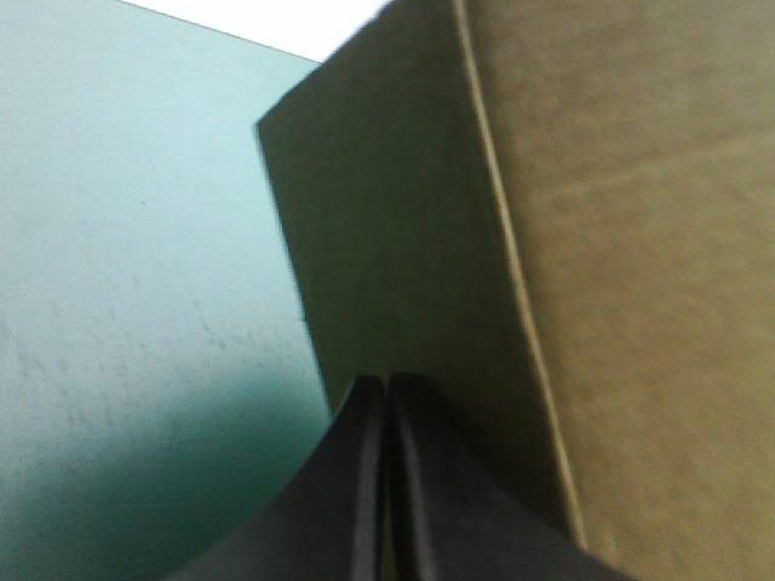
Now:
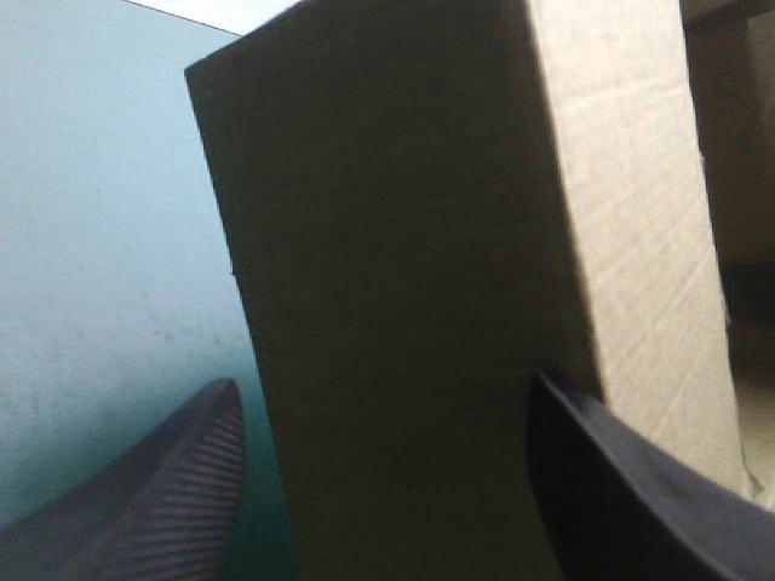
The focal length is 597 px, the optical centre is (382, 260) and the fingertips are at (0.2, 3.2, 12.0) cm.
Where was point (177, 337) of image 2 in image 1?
[230, 346]
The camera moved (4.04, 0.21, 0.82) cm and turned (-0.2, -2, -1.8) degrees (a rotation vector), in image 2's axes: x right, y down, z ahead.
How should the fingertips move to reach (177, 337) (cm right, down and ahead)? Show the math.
Match in image 1: (230, 346)
Lens distortion: small
With the camera's turn undone = (230, 346) rotated by (0.2, 2, 1.8) degrees = (250, 339)
Shift in x = 250 − 177 = 73 px
Pixels from centre = 250 − 382 = -132 px
Depth = (focal length × move right − pixels from centre × move ahead) ÷ shift = (597 × 4.04 − (-132) × 0.82) ÷ 73 = (2411.88 − (-108.24)) ÷ 73 = 2520.12 ÷ 73 = 34.5 cm
Right of the camera = (x − centre x) × depth ÷ focal length = (177 − 382) × 34.5 ÷ 597 = -11.8 cm
Down from the camera = (y − centre y) × depth ÷ focal length = (337 − 260) × 34.5 ÷ 597 = 4.4 cm
From the fingertips = (right, down, depth) − fingertips = (-11.8, 4.4, 34.5) − (0.2, 3.2, 12.0) = (-12.0, 1.2, 22.5) cm
Would closing now pinch that exact spot? no
